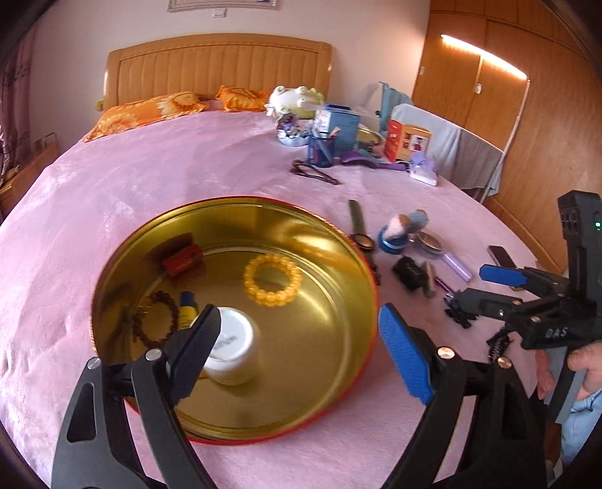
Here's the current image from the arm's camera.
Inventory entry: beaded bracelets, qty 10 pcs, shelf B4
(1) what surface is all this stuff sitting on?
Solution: It's sitting on a bed with a pink cover.
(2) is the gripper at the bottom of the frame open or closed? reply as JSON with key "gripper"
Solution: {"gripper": "open"}
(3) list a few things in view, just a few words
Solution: yellow beaded bracelet, white jar, orange pillows, frog plush, red box
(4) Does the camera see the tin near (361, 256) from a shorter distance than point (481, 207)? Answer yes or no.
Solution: Yes
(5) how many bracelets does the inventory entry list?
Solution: The entry lists 10 pcs.
